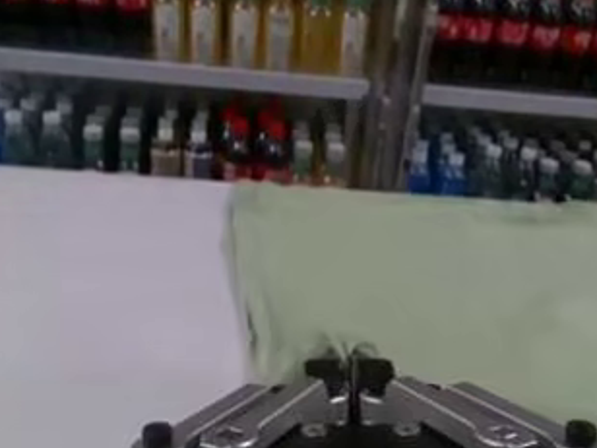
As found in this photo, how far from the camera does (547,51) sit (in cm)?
129.7

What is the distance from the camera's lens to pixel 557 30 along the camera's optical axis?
1.282 metres

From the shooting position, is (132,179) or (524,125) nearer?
(132,179)

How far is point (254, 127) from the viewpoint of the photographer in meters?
1.370

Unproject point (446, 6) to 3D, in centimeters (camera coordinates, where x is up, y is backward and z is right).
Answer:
(42.7, -124.5, 29.3)

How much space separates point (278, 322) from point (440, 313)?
0.386 ft

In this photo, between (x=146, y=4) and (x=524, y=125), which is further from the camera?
(x=524, y=125)

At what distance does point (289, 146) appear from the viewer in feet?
4.553

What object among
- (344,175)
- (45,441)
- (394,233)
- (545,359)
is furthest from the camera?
(344,175)

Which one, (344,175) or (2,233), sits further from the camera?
(344,175)

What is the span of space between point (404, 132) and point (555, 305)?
32.87 inches

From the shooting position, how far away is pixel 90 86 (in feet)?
4.789

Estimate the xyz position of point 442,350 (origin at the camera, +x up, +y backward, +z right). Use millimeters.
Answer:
(-81, -414, 94)

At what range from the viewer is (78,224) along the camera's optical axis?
0.506m

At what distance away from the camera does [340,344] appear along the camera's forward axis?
1.336ft

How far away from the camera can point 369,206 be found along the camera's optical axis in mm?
586

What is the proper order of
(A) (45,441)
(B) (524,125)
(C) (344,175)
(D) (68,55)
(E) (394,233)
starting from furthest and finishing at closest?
(B) (524,125) → (C) (344,175) → (D) (68,55) → (E) (394,233) → (A) (45,441)

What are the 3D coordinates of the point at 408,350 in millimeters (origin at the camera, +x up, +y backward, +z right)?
(-80, -410, 70)

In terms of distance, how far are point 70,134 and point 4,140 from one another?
0.127 metres

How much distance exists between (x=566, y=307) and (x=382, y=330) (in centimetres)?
15.2

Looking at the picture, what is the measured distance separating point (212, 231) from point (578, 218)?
0.347 m

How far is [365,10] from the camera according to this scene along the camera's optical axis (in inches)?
48.73

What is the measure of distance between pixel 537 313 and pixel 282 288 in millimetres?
186
